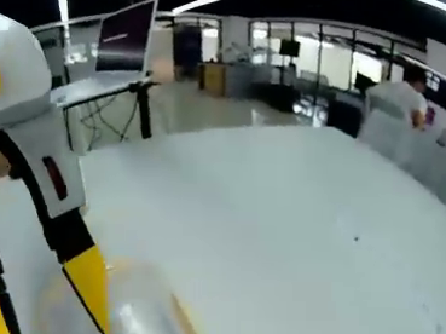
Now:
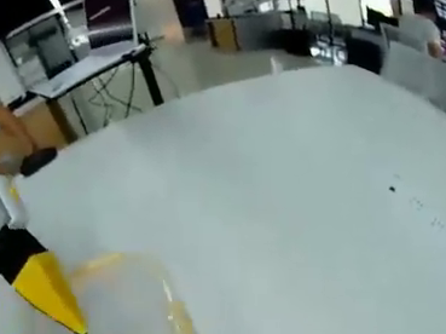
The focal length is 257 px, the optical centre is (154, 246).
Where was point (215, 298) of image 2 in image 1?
[203, 316]
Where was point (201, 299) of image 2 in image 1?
[190, 316]
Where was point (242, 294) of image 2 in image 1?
[227, 314]
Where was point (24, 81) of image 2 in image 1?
hidden
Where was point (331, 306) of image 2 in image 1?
[304, 329]
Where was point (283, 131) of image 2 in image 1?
[266, 180]
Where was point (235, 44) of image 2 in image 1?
[221, 90]
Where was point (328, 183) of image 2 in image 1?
[302, 229]
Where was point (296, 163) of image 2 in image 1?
[276, 210]
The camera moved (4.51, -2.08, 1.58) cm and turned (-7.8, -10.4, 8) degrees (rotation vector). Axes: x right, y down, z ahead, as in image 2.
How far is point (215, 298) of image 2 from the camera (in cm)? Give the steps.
Same point in image 1: (203, 316)
Lens distortion: small
Corrected for the turn = (203, 316) rotated by (7.8, 10.4, -8) degrees = (259, 271)
Shift in x = 259 − 215 = 44 px
Pixels from centre = 259 − 154 = 105 px
Depth = (focal length × move right − pixels from centre × move ahead) / shift = (257 × 4.51 − 105 × 1.58) / 44 = (1159.07 − 165.9) / 44 = 993.17 / 44 = 22.6 cm
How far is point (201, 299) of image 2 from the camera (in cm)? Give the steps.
Same point in image 1: (190, 316)
Lens distortion: small
Corrected for the turn = (190, 316) rotated by (7.8, 10.4, -8) degrees = (245, 273)
Shift in x = 245 − 201 = 44 px
Pixels from centre = 245 − 154 = 91 px
Depth = (focal length × move right − pixels from centre × move ahead) / shift = (257 × 4.51 − 91 × 1.58) / 44 = (1159.07 − 143.78) / 44 = 1015.29 / 44 = 23.1 cm
